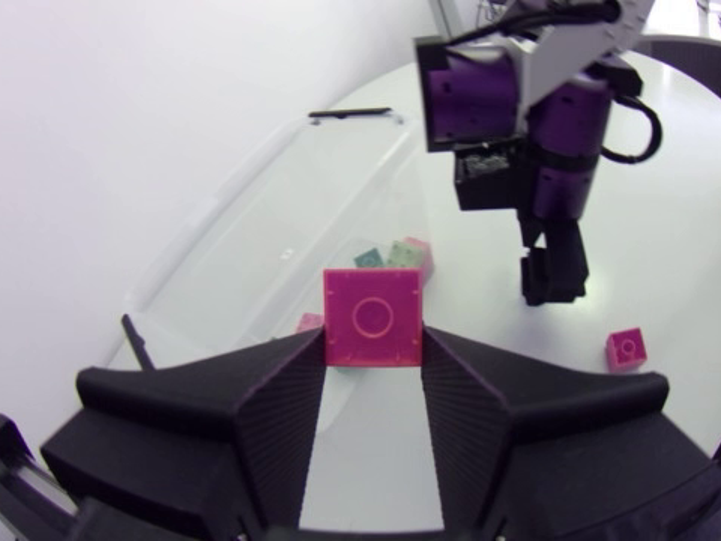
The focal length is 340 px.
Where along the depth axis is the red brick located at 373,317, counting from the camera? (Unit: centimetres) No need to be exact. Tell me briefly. The z-distance from the camera to the red brick located at 373,317 is 10 centimetres.
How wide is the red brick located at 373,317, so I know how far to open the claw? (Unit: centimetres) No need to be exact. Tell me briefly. Side to side, the width of the red brick located at 373,317 is about 3 centimetres.
